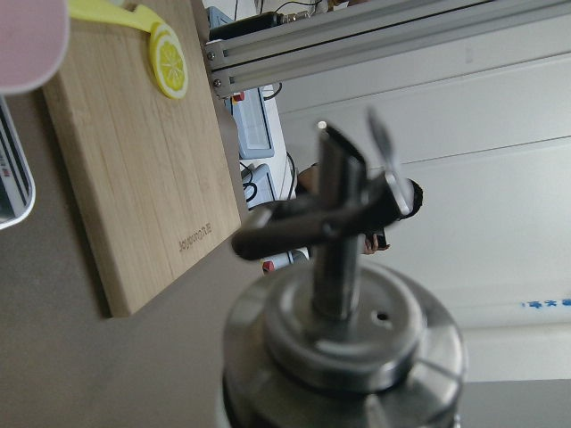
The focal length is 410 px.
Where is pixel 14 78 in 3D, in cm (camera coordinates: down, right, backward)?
(-3.6, -7.2, -10.9)

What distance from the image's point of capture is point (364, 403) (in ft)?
0.481

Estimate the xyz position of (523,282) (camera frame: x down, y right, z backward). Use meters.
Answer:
(0.387, 1.317, -2.292)

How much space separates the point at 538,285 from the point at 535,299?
0.081 meters

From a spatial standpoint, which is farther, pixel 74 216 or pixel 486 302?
pixel 486 302

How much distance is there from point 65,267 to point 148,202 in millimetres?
86

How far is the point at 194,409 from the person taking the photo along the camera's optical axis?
38.2cm

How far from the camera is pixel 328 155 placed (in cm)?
15.2

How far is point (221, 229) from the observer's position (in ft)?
1.487

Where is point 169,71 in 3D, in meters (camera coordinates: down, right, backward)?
(-0.128, -0.106, -0.375)

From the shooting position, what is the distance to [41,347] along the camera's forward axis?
0.237 metres

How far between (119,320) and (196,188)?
0.504 feet

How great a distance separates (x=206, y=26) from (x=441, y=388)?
493 millimetres

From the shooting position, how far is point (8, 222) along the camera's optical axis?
20.5 cm

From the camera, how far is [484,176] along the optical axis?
2231 mm

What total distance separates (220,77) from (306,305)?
404 millimetres

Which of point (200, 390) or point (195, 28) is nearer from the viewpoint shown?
point (200, 390)

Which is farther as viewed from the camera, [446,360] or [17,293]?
[17,293]

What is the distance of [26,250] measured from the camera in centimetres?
23.6

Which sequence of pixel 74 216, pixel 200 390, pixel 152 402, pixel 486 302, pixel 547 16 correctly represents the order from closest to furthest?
pixel 74 216
pixel 152 402
pixel 200 390
pixel 547 16
pixel 486 302

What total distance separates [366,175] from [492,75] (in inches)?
90.40

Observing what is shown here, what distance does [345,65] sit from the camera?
483 mm

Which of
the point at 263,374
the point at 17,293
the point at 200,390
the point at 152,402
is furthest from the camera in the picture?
the point at 200,390
